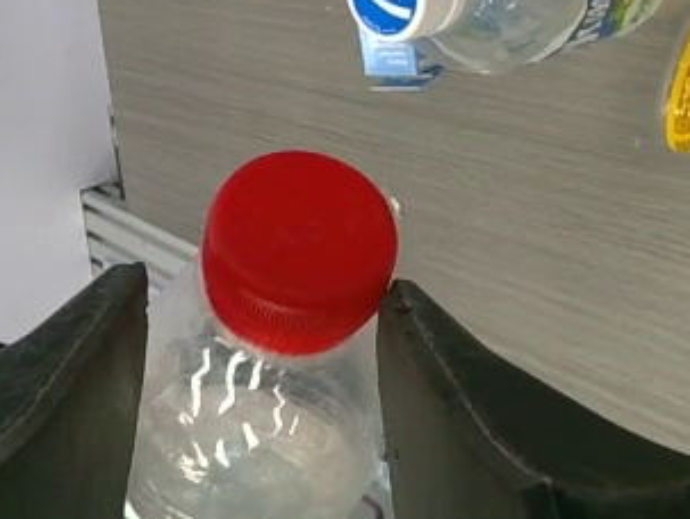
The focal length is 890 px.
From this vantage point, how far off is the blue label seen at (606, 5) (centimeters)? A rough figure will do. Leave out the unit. 27
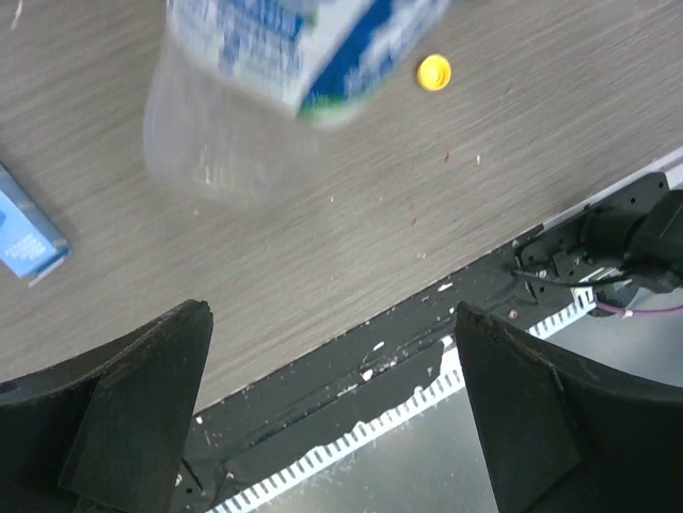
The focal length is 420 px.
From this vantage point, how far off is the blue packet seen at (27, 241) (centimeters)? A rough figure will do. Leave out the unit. 33
